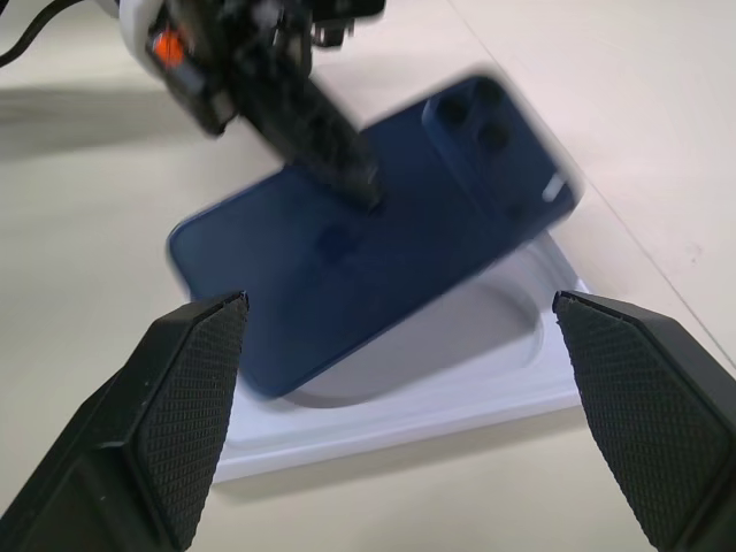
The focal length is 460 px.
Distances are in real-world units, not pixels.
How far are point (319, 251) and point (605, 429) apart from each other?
0.370 ft

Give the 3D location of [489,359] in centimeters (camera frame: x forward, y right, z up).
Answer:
(18.8, 5.3, -3.5)

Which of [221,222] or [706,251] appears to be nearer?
[221,222]

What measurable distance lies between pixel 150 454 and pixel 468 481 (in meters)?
0.129

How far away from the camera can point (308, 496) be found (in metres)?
0.157

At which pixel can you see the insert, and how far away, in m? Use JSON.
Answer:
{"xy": [460, 368], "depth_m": 0.185}

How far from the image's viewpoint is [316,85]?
0.166 meters

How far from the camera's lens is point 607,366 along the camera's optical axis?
8.1 cm

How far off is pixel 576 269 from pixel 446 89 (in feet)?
0.352

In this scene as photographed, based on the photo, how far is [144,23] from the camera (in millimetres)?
161

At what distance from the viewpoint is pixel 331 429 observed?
0.171m

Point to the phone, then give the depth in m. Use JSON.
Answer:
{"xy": [368, 220], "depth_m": 0.172}

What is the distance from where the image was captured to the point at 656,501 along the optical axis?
0.068 meters

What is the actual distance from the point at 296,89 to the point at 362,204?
1.88 inches

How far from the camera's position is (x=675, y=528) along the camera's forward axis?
64 mm

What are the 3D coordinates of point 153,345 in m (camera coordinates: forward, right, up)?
(0.069, -0.032, -0.011)

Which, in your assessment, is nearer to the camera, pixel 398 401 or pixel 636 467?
pixel 636 467

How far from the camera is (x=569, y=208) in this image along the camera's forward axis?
0.188 meters
